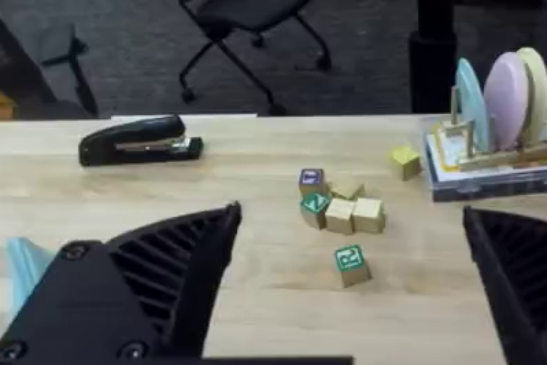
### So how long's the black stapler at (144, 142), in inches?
Around 6.3 in.

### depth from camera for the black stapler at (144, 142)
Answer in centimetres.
Around 73.3 cm.

